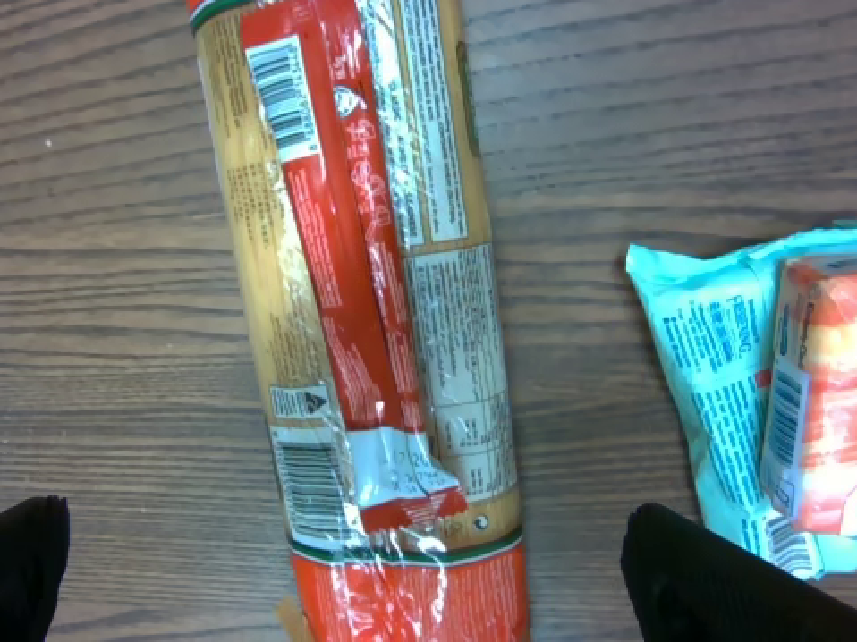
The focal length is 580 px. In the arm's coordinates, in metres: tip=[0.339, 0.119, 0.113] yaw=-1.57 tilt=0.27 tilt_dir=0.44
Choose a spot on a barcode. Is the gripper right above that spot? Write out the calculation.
Barcode: at (276, 58)
Where the gripper would land: (381, 385)
Error right in the picture ≈ -0.031 m
Error up in the picture ≈ 0.093 m
Picture right, in the arm's axes = (cos(yaw), sin(yaw)) = (cos(-1.57), sin(-1.57)) = (0.001, -1.000)
Picture up, in the arm's axes = (-sin(yaw), cos(yaw)) = (1.000, 0.001)
Move = error right · picture right + error up · picture up = -0.031 · (0.001, -1.000) + 0.093 · (1.000, 0.001) = (0.093, 0.031) m
Goal = tip + move = (0.339, 0.119) + (0.093, 0.031) = (0.432, 0.150) m
Distance to move = √(0.093² + 0.031²) = 0.098 m
Lined up (within 0.02 m)? 0.098 ≥ 0.02, so no
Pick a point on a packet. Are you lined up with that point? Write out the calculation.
Packet: at (845, 444)
Where the gripper would land: (381, 385)
Error right in the picture ≈ 0.122 m
Error up in the picture ≈ -0.007 m
Picture right, in the arm's axes = (cos(yaw), sin(yaw)) = (cos(-1.57), sin(-1.57)) = (0.001, -1.000)
Picture up, in the arm's axes = (-sin(yaw), cos(yaw)) = (1.000, 0.001)
Move = error right · picture right + error up · picture up = 0.122 · (0.001, -1.000) + (-0.007) · (1.000, 0.001) = (-0.007, -0.122) m
Goal = tip + move = (0.339, 0.119) + (-0.007, -0.122) = (0.332, -0.003) m
Distance to move = √((-0.007)² + (-0.122)²) = 0.122 m
Lined up (within 0.02 m)? 0.122 ≥ 0.02, so no
